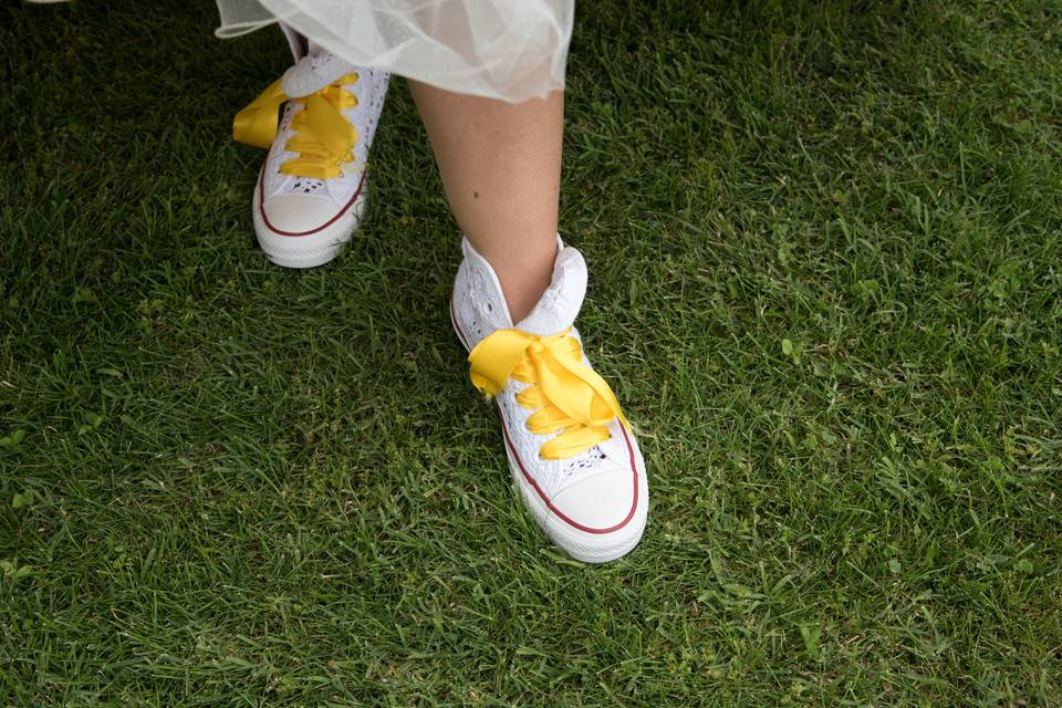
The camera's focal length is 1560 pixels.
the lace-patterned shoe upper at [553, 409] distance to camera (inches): 41.3
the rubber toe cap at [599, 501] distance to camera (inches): 40.5
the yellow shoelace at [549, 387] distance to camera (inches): 40.8
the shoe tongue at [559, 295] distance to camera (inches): 39.7
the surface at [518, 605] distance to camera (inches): 40.0
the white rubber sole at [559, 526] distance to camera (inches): 40.7
